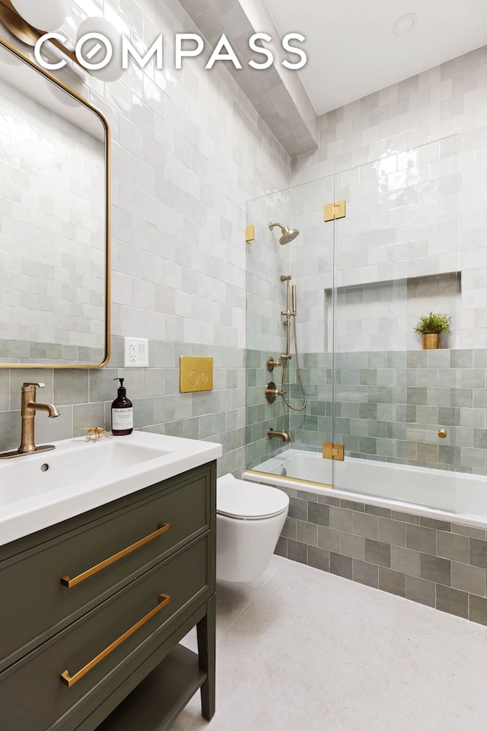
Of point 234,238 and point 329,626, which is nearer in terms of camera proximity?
point 329,626

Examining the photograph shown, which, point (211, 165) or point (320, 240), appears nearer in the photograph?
point (211, 165)

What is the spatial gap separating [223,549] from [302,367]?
129 cm

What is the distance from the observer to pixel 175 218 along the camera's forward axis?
1.64m

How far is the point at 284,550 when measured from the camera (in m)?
2.02

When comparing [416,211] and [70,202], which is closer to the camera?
[70,202]

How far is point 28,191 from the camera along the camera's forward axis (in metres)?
1.06

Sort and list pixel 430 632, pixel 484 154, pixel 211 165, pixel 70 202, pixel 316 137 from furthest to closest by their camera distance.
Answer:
pixel 316 137 > pixel 484 154 > pixel 211 165 > pixel 430 632 > pixel 70 202

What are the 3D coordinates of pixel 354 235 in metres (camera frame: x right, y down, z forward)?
(0.69, -0.81, 2.17)

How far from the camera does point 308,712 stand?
44.2 inches

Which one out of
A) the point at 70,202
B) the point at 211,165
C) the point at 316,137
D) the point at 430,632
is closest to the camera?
the point at 70,202

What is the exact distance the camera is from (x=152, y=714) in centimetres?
99

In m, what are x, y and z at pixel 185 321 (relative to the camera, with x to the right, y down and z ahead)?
(-0.28, -0.21, 1.70)

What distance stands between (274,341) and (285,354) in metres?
0.12

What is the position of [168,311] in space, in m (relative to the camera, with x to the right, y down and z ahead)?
(-0.34, -0.25, 1.60)

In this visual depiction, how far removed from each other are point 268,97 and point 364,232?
1.10 metres

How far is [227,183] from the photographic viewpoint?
6.72 feet

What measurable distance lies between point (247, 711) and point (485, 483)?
1832 millimetres

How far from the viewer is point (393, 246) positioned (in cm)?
212

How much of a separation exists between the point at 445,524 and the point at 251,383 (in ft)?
4.10

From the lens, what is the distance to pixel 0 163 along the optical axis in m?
1.00

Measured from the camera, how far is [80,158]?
121cm

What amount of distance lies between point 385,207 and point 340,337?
2.65ft
